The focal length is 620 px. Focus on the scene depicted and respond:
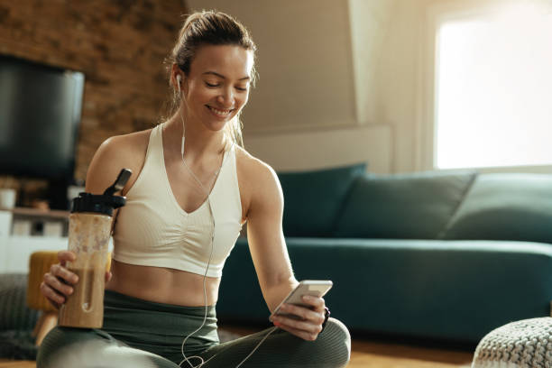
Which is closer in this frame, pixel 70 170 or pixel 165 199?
pixel 165 199

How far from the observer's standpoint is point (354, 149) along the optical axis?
433 centimetres

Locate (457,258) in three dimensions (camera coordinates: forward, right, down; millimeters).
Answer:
(2666, 776, 318)

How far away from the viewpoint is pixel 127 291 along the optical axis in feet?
4.02

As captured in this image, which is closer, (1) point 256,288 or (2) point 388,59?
(1) point 256,288

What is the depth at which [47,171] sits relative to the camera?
4.52 meters

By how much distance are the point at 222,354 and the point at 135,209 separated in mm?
336

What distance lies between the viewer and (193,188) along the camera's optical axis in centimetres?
134

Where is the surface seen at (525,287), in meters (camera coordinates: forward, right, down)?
(2.48, 0.99, 0.41)

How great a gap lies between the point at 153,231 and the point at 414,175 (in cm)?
252

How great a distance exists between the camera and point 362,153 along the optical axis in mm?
4305

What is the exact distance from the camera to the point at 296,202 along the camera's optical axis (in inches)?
149

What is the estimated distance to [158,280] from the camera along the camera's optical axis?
1242mm

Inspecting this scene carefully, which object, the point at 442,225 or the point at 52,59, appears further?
the point at 52,59

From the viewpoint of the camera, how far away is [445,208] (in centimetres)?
331

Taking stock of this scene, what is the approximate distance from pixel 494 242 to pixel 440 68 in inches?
67.4

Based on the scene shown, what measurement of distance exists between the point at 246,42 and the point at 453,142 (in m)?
3.02

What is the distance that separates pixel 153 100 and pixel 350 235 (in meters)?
2.45

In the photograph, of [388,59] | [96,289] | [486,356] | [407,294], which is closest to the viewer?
[96,289]

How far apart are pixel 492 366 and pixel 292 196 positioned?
2.39 metres

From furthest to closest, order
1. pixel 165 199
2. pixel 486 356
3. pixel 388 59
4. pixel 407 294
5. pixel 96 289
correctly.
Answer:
pixel 388 59
pixel 407 294
pixel 486 356
pixel 165 199
pixel 96 289

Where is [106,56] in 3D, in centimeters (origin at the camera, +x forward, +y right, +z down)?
(490, -133, -100)

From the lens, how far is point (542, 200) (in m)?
2.98
